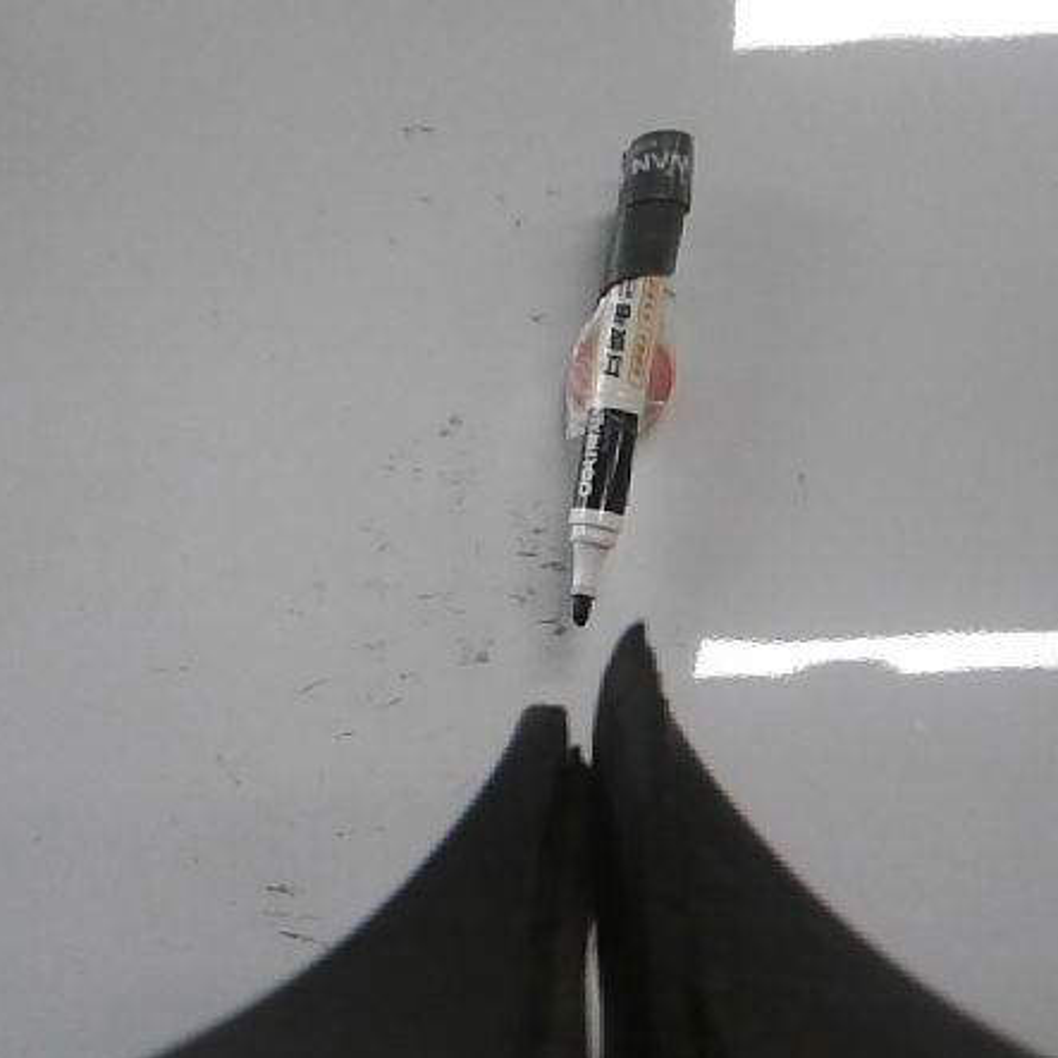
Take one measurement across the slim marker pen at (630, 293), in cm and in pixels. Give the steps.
True size: about 13.1 cm
Edges: (571, 588), (664, 130)
Apparent size = sqrt((664 - 571)^2 + (588 - 130)^2) = 467 px
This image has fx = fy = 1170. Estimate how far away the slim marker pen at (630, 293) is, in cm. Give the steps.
Distance = focal length * true size / apparent size = 1170 * 13.1 / 467 = 32.8 cm
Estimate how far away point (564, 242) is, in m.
0.355
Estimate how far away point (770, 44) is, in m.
0.367
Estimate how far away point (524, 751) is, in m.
0.114
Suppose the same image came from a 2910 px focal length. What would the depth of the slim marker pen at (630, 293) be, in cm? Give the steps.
Distance = focal length * true size / apparent size = 2910 * 13.1 / 467 = 81.6 cm
